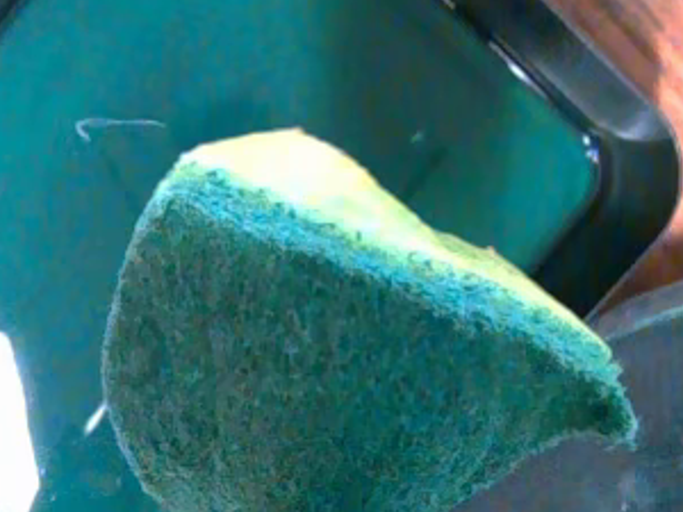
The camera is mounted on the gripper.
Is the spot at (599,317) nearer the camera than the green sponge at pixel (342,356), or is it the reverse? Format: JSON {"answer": "green sponge at pixel (342,356)"}
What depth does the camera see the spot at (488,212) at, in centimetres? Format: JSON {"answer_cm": 25.2}
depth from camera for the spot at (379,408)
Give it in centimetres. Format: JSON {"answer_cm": 7.9}
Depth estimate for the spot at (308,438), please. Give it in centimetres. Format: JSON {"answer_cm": 8.0}
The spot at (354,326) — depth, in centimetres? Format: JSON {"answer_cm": 7.9}
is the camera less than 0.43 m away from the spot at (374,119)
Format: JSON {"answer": true}
